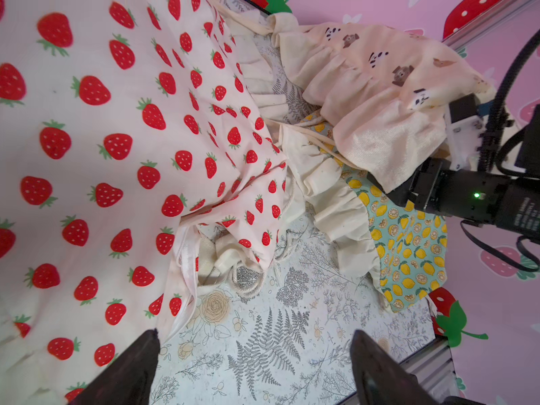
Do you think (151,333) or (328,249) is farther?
(328,249)

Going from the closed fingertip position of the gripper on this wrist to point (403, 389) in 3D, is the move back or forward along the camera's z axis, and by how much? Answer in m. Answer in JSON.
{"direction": "back", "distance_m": 0.030}

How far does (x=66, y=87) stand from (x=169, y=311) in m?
0.19

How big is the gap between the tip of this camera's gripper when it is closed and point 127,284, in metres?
0.13

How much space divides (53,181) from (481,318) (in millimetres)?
831

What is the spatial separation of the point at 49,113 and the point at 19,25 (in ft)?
0.14

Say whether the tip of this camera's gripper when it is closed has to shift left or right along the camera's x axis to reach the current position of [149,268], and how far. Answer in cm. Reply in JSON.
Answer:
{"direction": "left", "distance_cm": 9.5}

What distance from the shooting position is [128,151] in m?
0.16

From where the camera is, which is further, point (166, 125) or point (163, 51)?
point (163, 51)

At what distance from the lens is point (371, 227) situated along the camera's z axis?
1.316ft

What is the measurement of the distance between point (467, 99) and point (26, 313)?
44.7 cm

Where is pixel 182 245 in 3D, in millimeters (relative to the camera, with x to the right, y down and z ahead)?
(-94, 43, 236)

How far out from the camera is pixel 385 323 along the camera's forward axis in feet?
1.57

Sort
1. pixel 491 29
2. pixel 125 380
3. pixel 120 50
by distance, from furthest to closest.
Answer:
pixel 491 29 → pixel 120 50 → pixel 125 380

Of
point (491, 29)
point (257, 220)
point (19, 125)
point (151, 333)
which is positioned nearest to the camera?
point (151, 333)

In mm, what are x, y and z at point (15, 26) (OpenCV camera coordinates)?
(-136, -88, 116)

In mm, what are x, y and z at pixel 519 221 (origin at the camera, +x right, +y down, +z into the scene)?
(243, 18, 232)

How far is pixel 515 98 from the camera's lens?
549mm

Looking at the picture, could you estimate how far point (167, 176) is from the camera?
0.18 metres

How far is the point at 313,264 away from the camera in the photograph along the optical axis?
0.40 metres

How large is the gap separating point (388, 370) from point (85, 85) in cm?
20.2

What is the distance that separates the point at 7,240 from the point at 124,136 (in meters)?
0.09

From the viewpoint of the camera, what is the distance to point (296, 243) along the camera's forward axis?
388 mm

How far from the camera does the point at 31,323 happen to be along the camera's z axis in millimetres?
138

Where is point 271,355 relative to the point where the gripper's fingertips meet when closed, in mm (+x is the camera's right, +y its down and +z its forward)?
(6, 152, 225)

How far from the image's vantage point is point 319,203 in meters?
0.40
